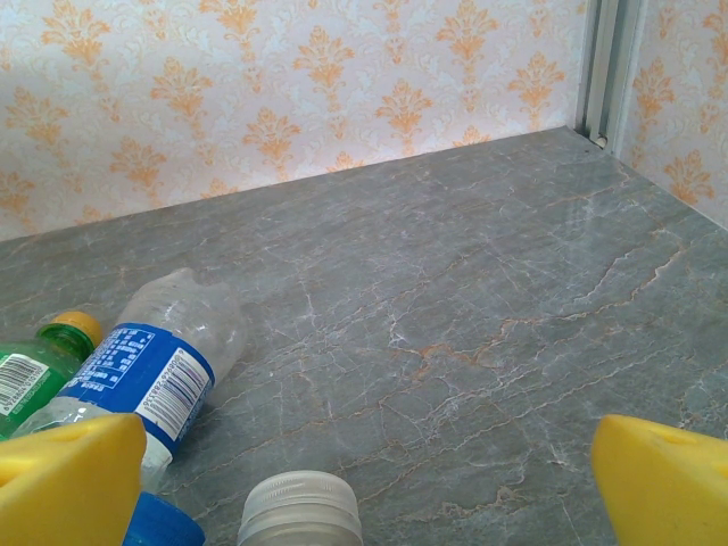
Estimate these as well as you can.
How far would I have to move to get from pixel (671, 386) to the green yellow-capped bottle at (29, 370) in a straight line in millimeters? 298 mm
Between the ribbed white cap at (299, 507) and pixel (542, 237), how far is it in millimeters? 243 mm
Tell me the distance from the viewpoint to pixel (554, 316). (in millimeters) 248 mm
